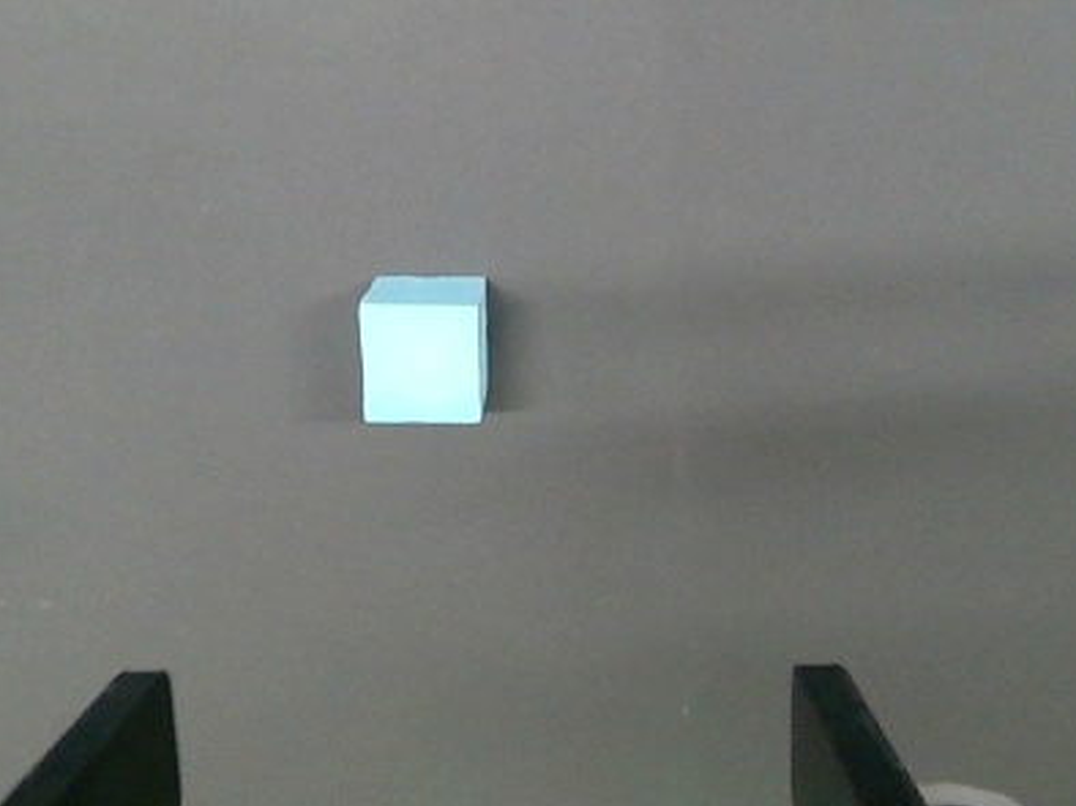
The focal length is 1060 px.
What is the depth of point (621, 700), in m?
0.64
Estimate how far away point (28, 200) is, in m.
0.56
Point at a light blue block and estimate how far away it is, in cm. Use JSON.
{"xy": [421, 323], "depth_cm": 51.6}
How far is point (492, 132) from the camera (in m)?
0.55
